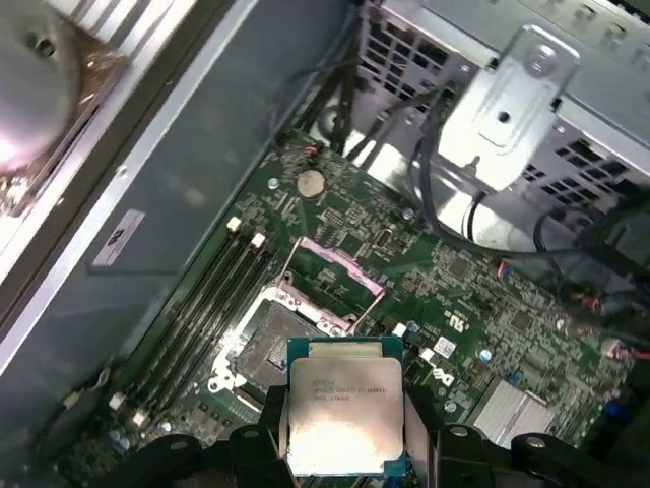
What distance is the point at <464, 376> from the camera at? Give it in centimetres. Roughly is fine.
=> 29
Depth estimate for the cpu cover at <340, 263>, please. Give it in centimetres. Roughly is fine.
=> 29
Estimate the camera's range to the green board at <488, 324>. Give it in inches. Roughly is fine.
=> 11
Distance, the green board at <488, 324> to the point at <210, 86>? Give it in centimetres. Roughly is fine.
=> 24
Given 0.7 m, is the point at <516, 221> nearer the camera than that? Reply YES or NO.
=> YES.
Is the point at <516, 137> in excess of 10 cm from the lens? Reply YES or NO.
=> YES.
